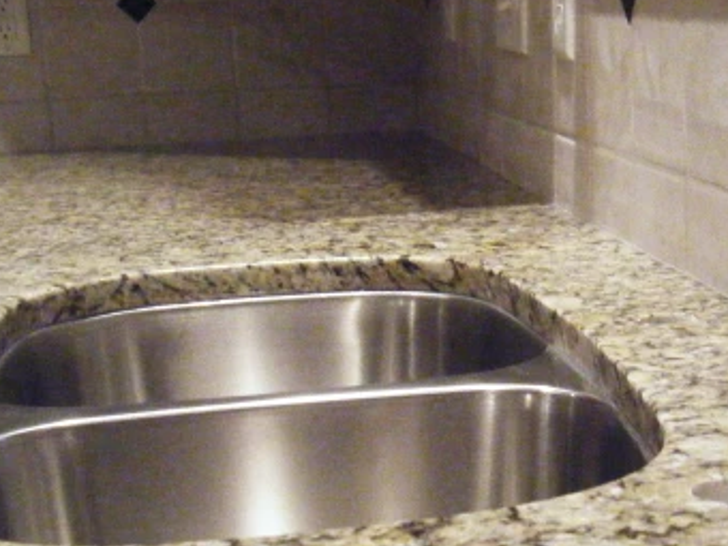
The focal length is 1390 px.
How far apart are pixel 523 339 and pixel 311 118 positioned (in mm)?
1488

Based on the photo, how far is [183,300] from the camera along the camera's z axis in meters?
1.46

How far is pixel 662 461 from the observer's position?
792 mm

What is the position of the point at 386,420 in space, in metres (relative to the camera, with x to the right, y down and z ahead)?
(0.02, 0.12, 1.16)

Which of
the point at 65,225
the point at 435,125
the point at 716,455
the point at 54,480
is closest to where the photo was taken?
the point at 716,455

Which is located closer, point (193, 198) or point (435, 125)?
point (193, 198)

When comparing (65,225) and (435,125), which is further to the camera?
(435,125)

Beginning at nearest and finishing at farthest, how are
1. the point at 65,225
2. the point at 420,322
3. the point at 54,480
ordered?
the point at 54,480, the point at 420,322, the point at 65,225

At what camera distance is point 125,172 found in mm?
2263

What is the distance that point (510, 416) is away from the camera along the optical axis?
113cm

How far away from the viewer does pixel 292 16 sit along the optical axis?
267 cm

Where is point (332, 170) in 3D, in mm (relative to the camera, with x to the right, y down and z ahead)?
(-46, -159, 2191)

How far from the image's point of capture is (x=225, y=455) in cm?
115

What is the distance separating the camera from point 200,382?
1.48m

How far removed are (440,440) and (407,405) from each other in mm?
40

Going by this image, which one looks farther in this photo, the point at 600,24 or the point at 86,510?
the point at 600,24

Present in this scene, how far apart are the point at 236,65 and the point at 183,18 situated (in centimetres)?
13

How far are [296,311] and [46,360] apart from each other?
26 cm

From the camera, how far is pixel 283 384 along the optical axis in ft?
4.90

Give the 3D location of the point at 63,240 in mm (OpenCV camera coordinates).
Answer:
(-345, -36, 1669)

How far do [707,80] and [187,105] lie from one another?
64.2 inches

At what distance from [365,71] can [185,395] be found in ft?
4.37

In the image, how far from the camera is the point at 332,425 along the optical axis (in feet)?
3.80
